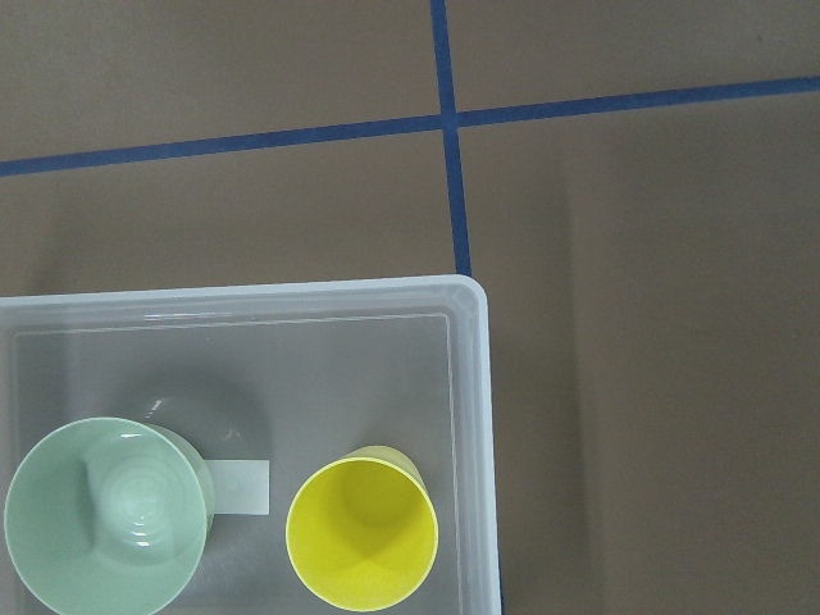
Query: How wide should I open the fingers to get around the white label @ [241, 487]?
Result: 3.6 cm
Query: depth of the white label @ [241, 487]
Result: 38.4 cm
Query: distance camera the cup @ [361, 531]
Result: 36.5 cm
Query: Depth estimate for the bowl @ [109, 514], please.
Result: 37.8 cm
